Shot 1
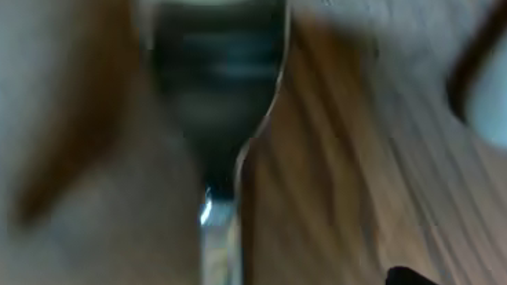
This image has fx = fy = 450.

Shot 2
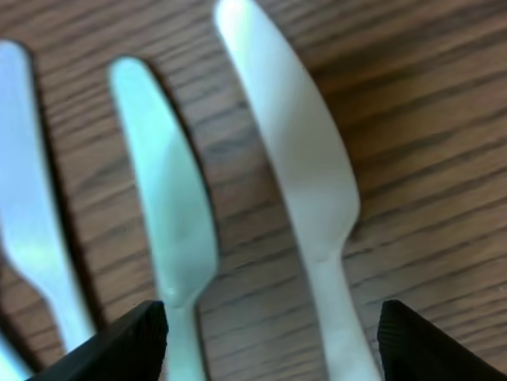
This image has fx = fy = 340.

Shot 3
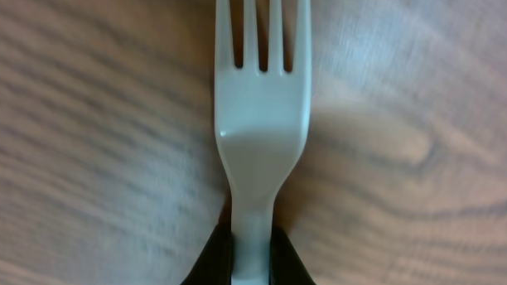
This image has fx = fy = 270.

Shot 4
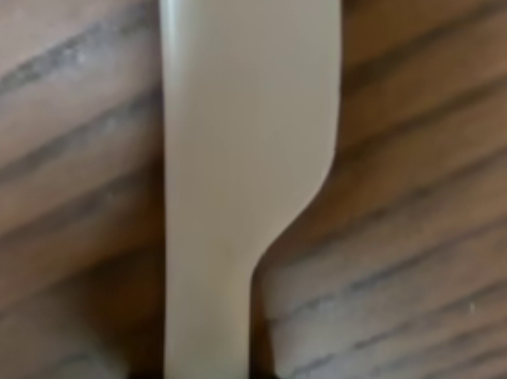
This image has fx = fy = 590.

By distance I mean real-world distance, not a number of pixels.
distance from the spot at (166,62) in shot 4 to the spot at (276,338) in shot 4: 2 inches
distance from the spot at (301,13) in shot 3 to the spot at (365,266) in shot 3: 4 inches
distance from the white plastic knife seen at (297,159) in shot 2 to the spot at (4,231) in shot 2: 4 inches
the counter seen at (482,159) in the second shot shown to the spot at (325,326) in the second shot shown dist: 3 inches
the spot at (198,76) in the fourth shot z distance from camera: 3 inches
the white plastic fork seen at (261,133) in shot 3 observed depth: 3 inches
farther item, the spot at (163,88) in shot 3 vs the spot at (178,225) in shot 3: the spot at (178,225) in shot 3
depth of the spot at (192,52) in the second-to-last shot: 3 inches
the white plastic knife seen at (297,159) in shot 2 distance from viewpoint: 4 inches
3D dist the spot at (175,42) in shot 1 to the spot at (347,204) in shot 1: 2 inches
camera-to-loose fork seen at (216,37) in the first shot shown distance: 3 inches
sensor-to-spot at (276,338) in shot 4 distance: 4 inches
